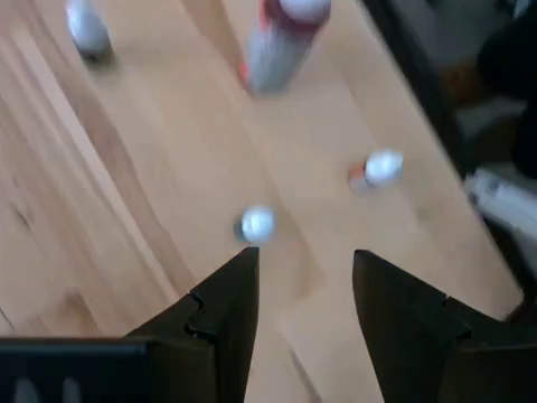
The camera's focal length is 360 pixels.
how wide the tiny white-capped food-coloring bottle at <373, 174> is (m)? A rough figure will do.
0.02

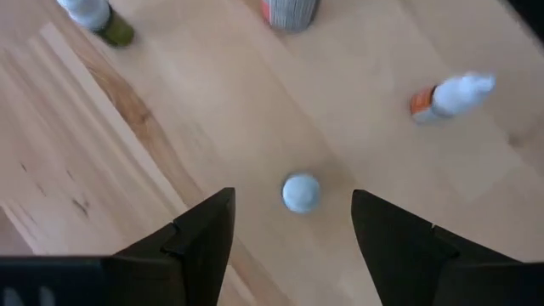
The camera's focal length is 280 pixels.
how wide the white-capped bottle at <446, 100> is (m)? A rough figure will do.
0.02

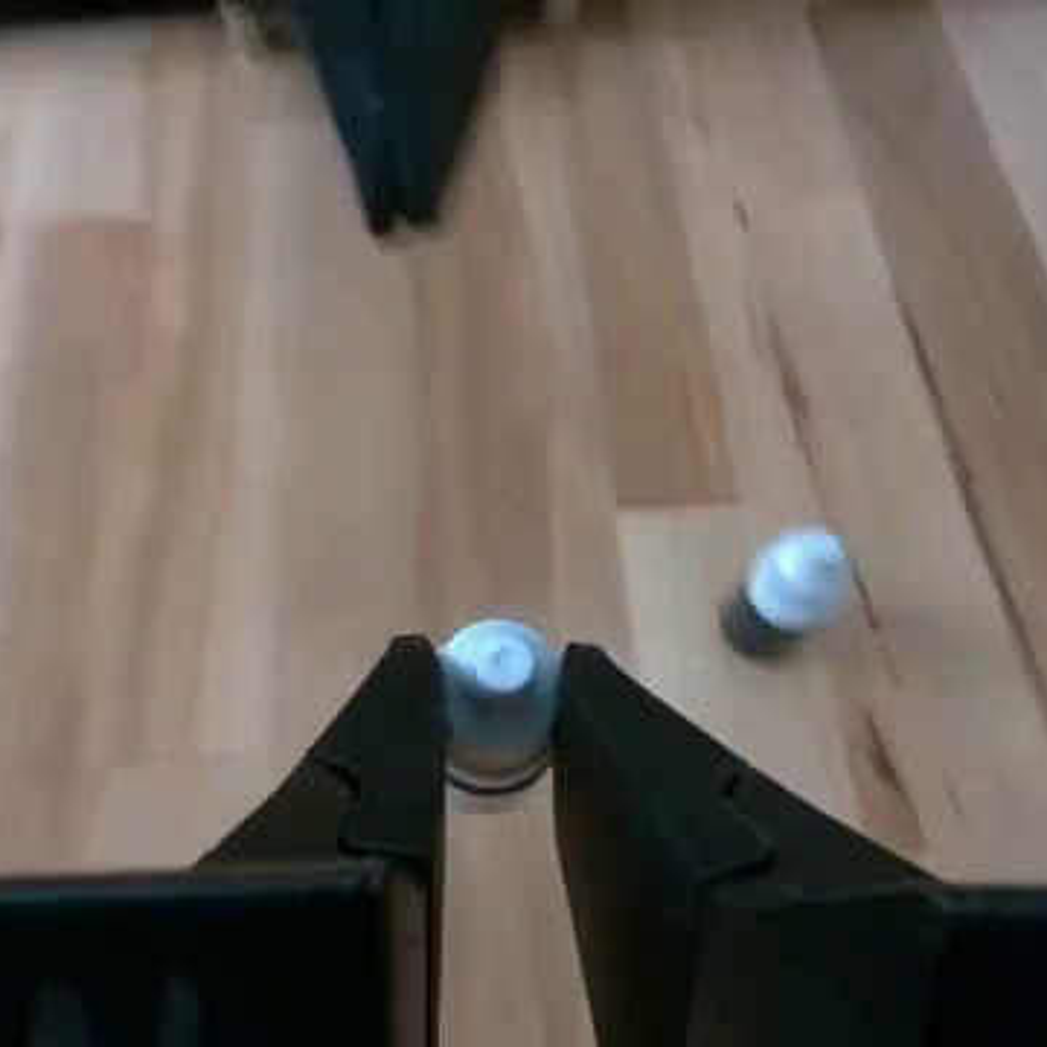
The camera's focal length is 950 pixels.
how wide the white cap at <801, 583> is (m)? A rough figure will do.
0.02

